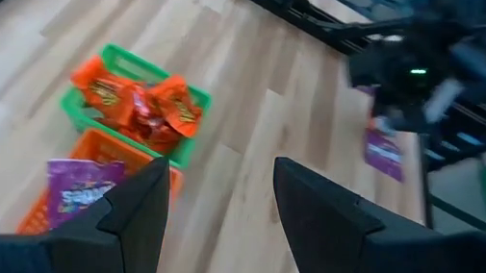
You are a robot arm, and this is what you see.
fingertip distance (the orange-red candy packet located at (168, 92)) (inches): 11
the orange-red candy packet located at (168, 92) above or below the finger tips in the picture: above
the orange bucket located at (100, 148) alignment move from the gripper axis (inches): 5 left and 4 down
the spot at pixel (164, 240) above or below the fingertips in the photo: below
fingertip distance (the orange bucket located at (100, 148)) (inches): 10
